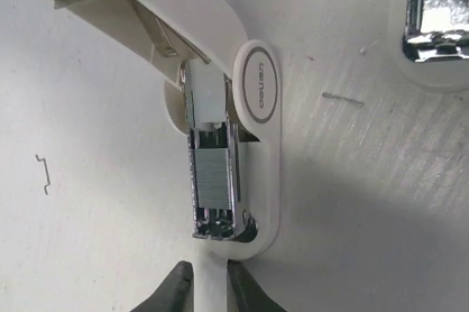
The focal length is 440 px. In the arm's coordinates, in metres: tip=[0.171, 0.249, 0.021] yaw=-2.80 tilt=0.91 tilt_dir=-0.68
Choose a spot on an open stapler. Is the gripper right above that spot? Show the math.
Open stapler: pixel (241, 160)
Where the gripper would land: (221, 267)
Error right in the picture ≈ 0.016 m
Error up in the picture ≈ 0.038 m
Picture right, in the arm's axes = (cos(yaw), sin(yaw)) = (cos(-2.80), sin(-2.80)) = (-0.942, -0.335)
Picture up, in the arm's axes = (-sin(yaw), cos(yaw)) = (0.335, -0.942)
Move = error right × picture right + error up × picture up = 0.016 × (-0.942, -0.335) + 0.038 × (0.335, -0.942) = (-0.002, -0.041) m
New position = tip + move = (0.171, 0.249) + (-0.002, -0.041) = (0.169, 0.208) m
Distance to move = √((-0.002)² + (-0.041)²) = 0.041 m
Lined up (within 0.02 m)? 0.041 ≥ 0.02, so no
